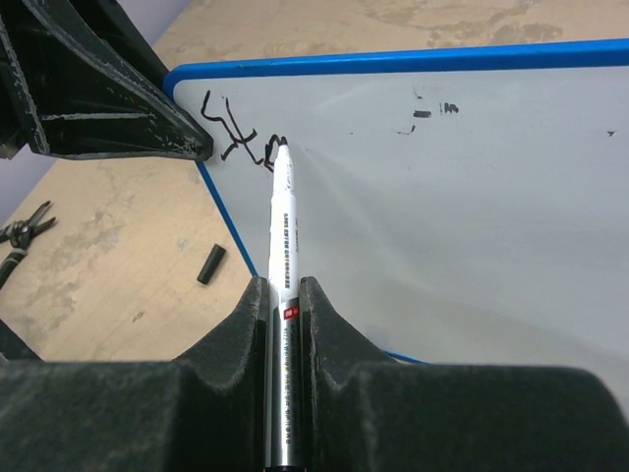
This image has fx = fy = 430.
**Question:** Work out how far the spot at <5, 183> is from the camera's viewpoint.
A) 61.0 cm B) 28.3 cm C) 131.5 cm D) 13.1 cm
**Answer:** A) 61.0 cm

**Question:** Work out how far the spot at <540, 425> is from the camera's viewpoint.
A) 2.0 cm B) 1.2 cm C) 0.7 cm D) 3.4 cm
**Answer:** D) 3.4 cm

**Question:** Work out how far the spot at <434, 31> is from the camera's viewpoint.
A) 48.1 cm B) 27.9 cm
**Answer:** A) 48.1 cm

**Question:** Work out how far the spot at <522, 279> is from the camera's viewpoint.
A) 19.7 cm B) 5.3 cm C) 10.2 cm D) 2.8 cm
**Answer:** A) 19.7 cm

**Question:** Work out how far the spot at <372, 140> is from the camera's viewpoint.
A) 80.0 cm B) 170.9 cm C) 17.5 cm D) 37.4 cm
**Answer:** C) 17.5 cm

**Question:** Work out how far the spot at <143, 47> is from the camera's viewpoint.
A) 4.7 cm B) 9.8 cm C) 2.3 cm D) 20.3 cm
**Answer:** D) 20.3 cm

